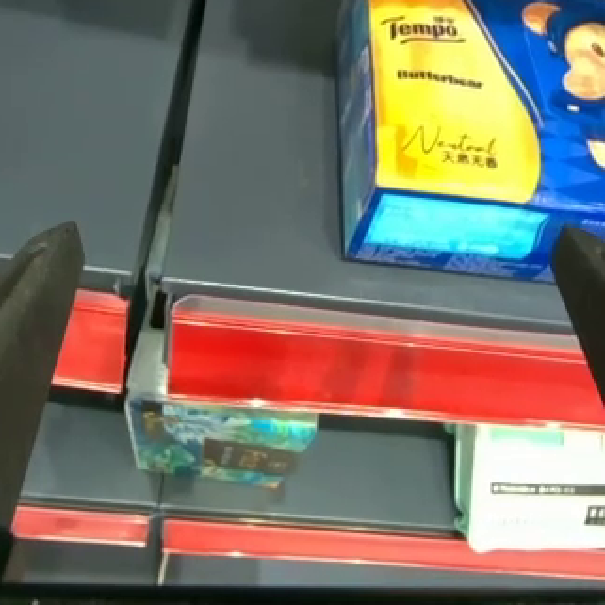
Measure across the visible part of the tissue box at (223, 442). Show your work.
Physical size ~ 14.2 cm
Endpoints: (131, 433), (301, 451)
Size in the image = sqrt((301 - 131)**2 + (451 - 433)**2) = 171 px
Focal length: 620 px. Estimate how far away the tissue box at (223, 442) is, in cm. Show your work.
Distance from the camera = focal length * physical size / size in the image = 620 * 14.2 / 171 = 51.5 cm
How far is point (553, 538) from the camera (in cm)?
58.6
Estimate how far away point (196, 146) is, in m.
0.260
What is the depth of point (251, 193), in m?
0.251
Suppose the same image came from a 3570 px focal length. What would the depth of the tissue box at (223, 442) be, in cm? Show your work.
Distance from the camera = focal length * physical size / size in the image = 3570 * 14.2 / 171 = 296.5 cm
